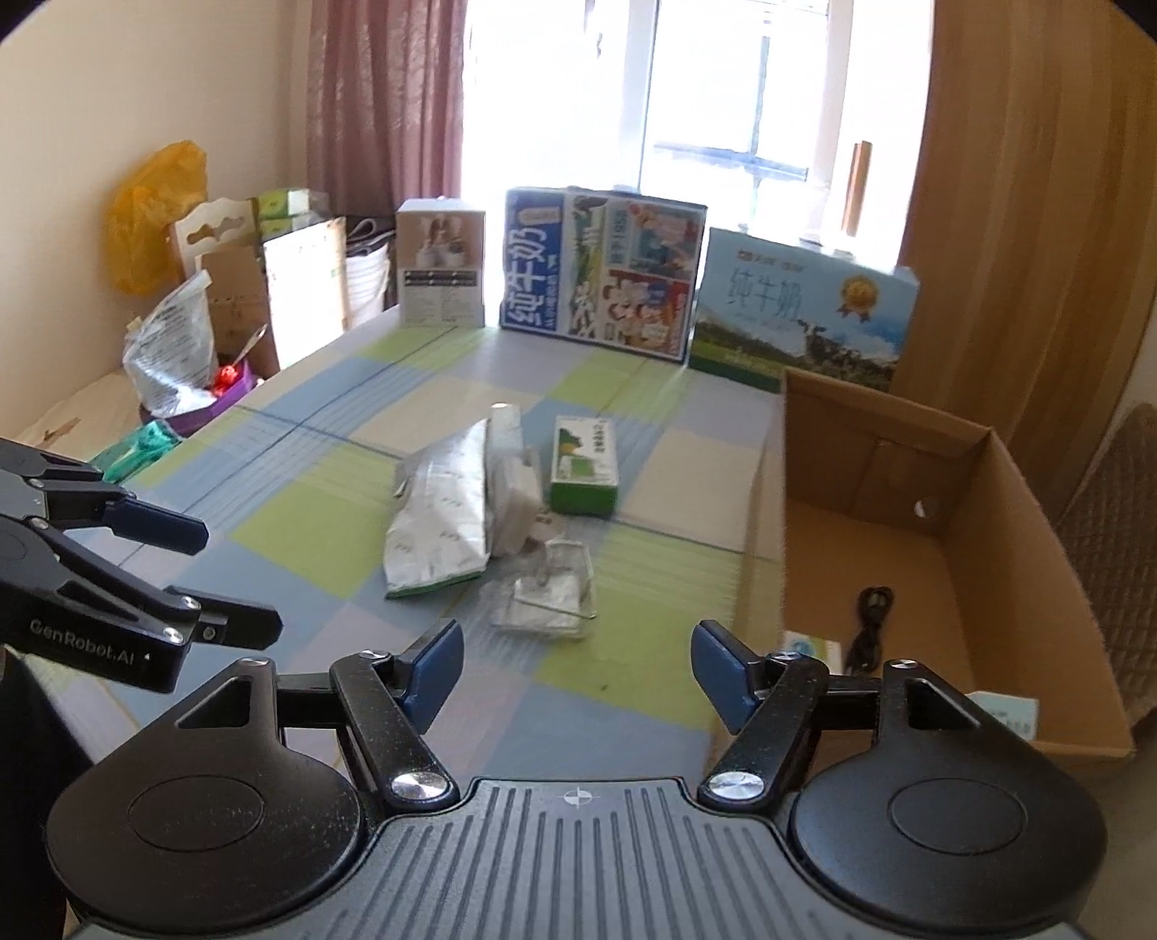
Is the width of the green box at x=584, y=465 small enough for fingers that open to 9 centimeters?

Yep

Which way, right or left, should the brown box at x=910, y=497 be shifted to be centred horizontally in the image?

left

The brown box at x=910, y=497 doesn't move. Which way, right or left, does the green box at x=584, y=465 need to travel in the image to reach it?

right

